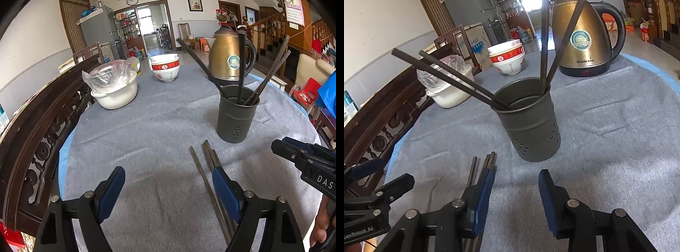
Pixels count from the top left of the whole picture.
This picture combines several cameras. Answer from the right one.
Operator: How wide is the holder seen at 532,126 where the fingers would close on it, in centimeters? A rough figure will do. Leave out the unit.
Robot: 7
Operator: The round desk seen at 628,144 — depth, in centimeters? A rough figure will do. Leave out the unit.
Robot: 19
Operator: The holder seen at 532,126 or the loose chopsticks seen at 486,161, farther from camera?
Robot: loose chopsticks
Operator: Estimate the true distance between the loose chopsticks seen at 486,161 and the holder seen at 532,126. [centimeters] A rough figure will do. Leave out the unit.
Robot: 11
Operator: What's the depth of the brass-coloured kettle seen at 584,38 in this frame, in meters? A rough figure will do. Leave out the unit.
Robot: 0.31
